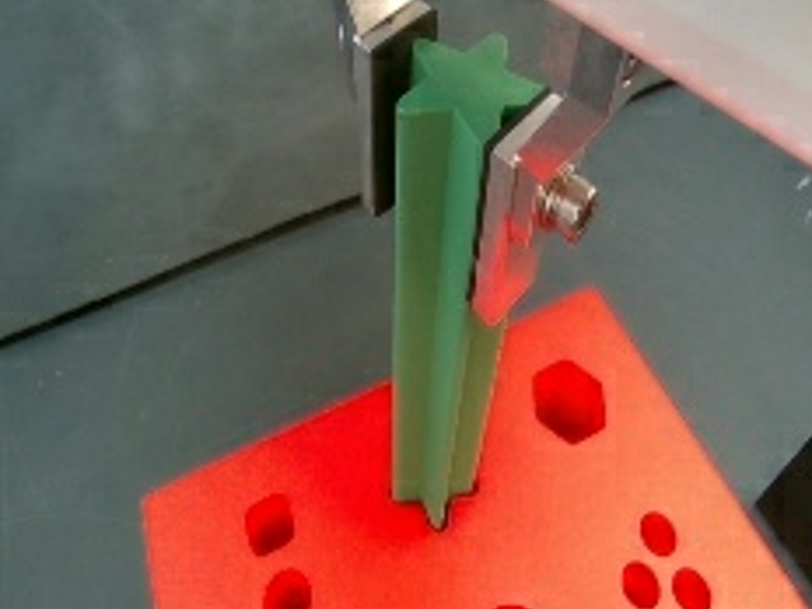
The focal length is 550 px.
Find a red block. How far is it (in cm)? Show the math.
Location: (568, 596)
Opposite edges: (148, 540), (761, 540)
Apparent size = 761 − 148 = 613 px
Real size ≈ 24.9 cm
Depth = focal length × real size / apparent size = 550 × 24.9 / 613 = 22.3 cm
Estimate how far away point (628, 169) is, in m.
0.416
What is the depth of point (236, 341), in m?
0.329
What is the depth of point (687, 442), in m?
0.245
